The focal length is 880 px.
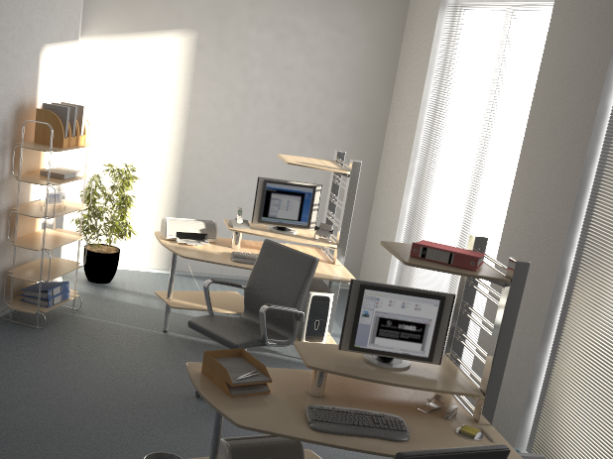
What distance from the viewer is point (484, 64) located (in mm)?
7211

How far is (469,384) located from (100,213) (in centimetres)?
434

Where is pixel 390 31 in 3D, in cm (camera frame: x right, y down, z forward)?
(78, -187, 854)

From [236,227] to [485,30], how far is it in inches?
100

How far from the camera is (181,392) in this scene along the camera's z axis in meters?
5.88

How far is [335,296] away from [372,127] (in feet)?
7.60

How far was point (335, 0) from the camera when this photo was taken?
8355mm

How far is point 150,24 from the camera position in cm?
802

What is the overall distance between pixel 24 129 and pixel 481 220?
138 inches

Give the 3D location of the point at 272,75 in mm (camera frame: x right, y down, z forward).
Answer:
(-328, -1446, 8386)

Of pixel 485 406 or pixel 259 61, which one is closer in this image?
pixel 485 406

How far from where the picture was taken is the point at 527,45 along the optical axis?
6.56m

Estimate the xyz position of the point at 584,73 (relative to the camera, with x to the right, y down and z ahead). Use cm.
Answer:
(164, -92, 542)

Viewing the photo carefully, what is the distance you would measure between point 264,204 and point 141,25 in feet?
7.42

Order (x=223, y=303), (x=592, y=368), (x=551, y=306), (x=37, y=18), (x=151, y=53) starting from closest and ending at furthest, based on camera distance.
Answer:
1. (x=592, y=368)
2. (x=551, y=306)
3. (x=37, y=18)
4. (x=223, y=303)
5. (x=151, y=53)

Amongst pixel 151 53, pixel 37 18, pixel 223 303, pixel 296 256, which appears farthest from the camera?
pixel 151 53

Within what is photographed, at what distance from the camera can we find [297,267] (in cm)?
584

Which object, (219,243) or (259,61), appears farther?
(259,61)

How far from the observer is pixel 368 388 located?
4556mm

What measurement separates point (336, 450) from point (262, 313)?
97cm

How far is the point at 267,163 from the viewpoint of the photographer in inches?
338

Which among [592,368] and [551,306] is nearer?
[592,368]

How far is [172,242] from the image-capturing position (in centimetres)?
686
